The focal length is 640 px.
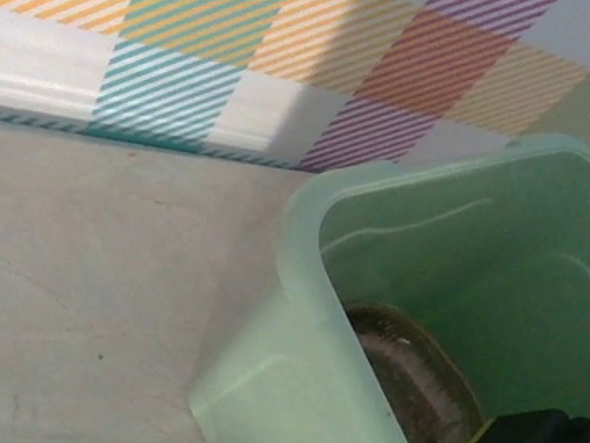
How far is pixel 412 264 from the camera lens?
408 mm

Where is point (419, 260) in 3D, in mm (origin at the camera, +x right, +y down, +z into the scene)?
(80, 26, 413)

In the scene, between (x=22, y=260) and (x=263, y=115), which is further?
(x=263, y=115)

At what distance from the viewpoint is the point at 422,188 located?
0.306 m

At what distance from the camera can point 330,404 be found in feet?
0.785

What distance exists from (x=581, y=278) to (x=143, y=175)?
0.303m

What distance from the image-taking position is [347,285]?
1.230ft

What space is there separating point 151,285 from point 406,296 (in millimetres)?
179

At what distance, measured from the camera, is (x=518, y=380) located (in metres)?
0.440

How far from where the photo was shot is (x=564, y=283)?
1.337 feet

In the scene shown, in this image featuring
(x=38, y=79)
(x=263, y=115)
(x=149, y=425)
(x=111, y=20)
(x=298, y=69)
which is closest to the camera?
(x=149, y=425)

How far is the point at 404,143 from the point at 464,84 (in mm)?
75

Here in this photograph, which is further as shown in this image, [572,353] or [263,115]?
[263,115]

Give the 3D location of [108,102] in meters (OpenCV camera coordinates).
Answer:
(-0.129, -0.082, 0.456)

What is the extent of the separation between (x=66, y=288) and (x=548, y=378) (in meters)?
0.319

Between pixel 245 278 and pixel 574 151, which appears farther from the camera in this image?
pixel 245 278

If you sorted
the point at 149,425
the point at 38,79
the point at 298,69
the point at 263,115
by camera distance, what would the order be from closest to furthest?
the point at 149,425, the point at 38,79, the point at 298,69, the point at 263,115

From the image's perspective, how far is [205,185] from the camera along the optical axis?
1.589 feet

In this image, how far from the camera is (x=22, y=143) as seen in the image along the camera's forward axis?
430 millimetres

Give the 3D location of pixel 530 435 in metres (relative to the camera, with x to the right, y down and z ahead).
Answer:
(0.115, 0.104, 0.303)

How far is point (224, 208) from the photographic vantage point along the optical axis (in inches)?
19.01

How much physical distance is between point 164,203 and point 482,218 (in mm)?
218

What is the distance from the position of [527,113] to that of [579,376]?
24.0 cm
